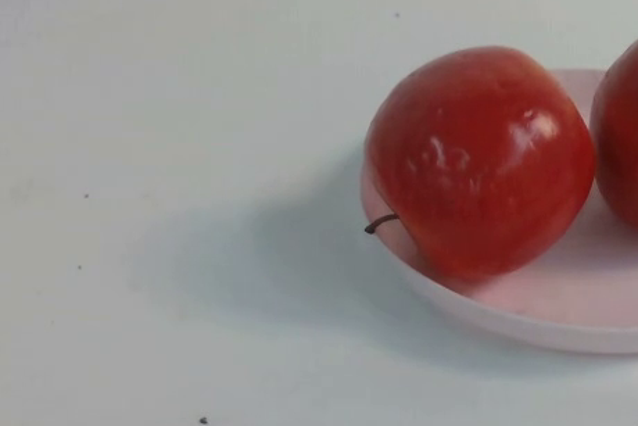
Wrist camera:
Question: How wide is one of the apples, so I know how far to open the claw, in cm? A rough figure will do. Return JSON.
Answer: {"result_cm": 7}

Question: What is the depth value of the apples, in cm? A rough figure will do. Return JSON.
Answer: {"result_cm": 26}

